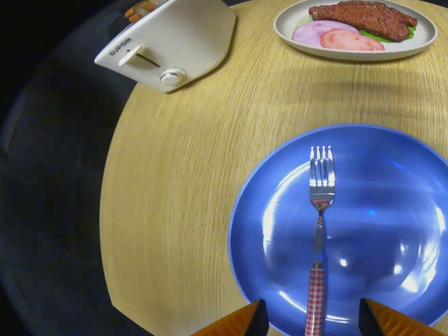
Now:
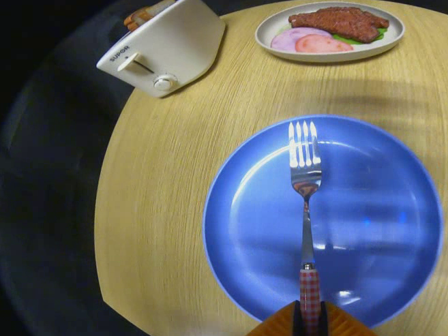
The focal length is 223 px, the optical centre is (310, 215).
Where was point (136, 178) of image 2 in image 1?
[144, 181]
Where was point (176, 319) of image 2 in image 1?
[195, 328]
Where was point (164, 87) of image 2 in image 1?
[172, 82]
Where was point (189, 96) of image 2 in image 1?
[200, 91]
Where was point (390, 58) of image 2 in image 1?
[422, 60]
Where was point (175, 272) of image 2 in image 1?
[193, 282]
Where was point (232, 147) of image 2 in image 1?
[255, 151]
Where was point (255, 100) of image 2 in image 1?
[278, 98]
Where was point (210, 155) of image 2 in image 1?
[229, 158]
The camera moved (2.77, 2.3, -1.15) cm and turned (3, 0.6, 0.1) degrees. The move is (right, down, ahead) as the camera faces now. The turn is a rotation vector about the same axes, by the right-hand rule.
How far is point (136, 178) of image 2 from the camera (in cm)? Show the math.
In image 1: (144, 181)
Lens distortion: too large to triangulate
Depth ~ 26.1 cm
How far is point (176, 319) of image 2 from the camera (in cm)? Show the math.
In image 1: (195, 328)
Lens distortion: too large to triangulate
Depth ~ 24.5 cm
